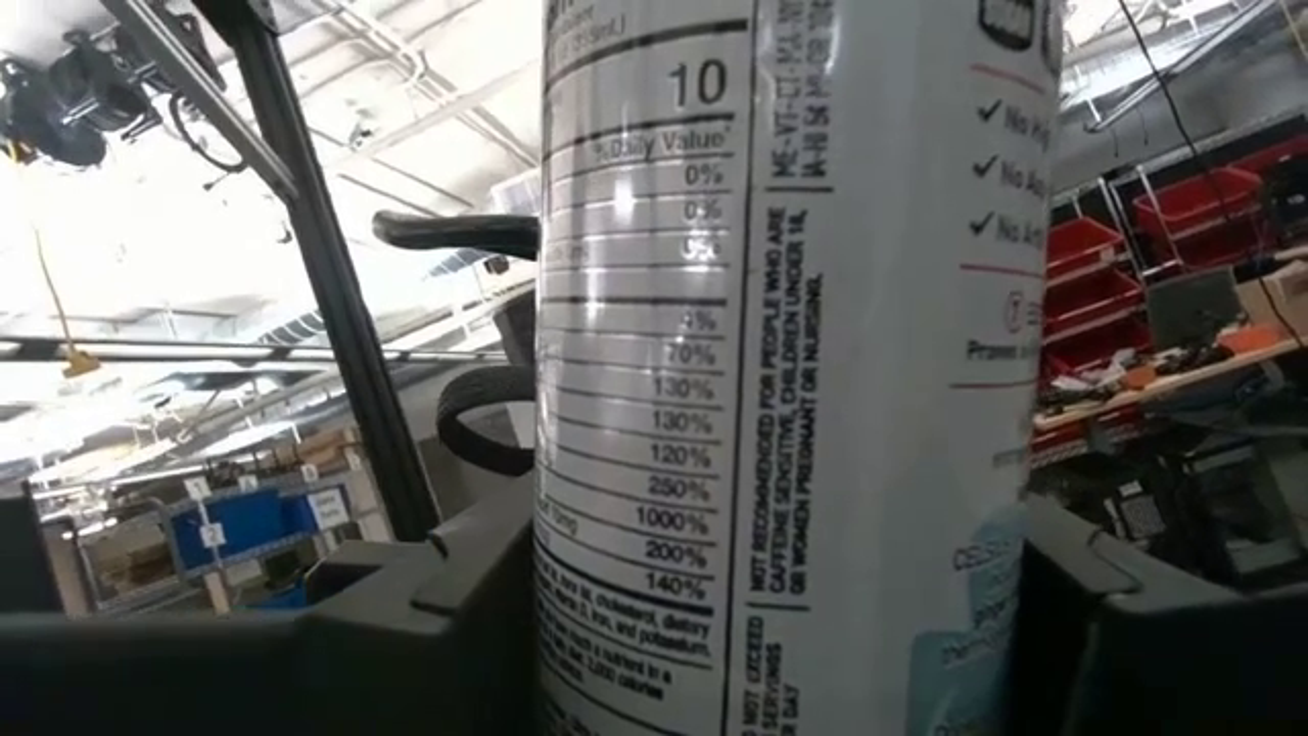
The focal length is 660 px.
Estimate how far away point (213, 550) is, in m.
3.052
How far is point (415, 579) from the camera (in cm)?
6.5
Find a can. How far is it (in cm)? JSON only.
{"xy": [798, 185], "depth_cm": 5.9}
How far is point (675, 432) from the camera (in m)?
0.062
